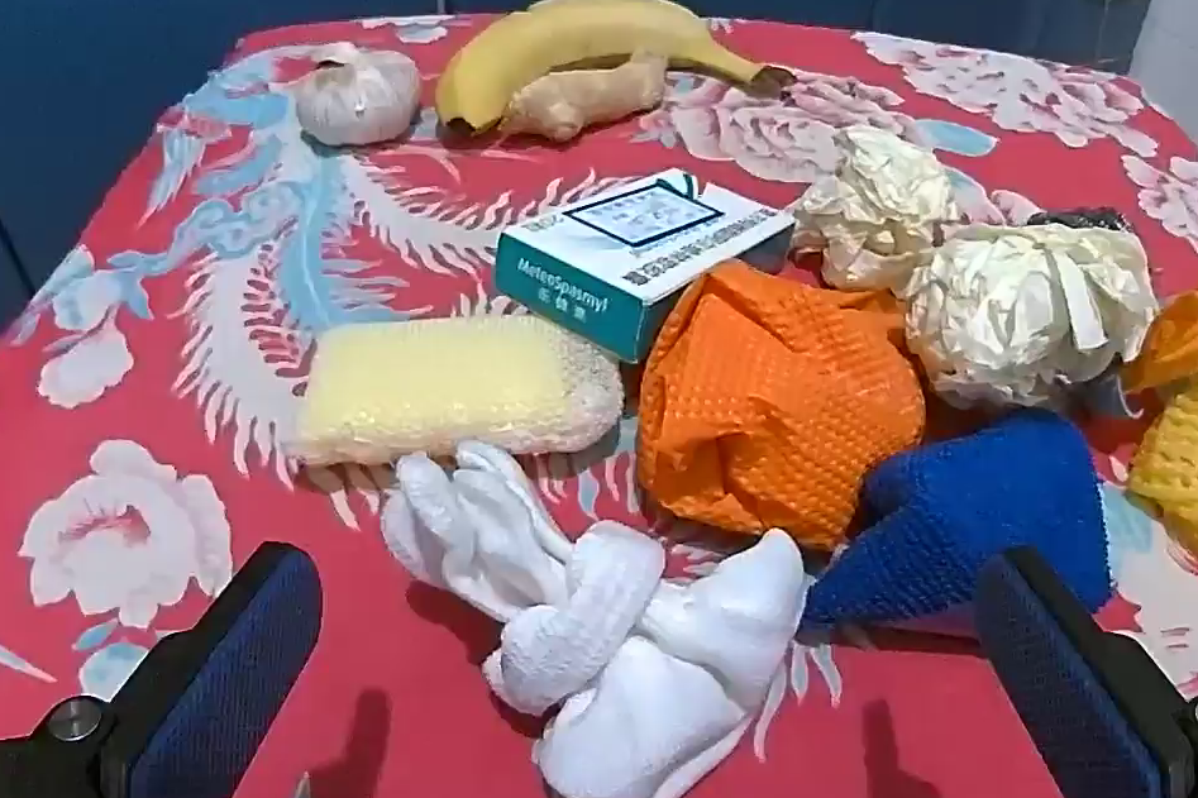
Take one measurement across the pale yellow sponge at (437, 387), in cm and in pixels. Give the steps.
Real size ~ 8.3 cm
Edges: (303, 396), (620, 377)
Size in pixels = sqrt((620 - 303)**2 + (396 - 377)**2) = 318 px
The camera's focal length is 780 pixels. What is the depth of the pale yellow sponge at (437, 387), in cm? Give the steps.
Distance = focal length * real size / size in pixels = 780 * 8.3 / 318 = 20.4 cm
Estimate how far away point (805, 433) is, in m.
0.166
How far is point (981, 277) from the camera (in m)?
0.186
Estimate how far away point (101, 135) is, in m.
0.444
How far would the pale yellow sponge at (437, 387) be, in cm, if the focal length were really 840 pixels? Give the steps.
Distance = focal length * real size / size in pixels = 840 * 8.3 / 318 = 21.9 cm
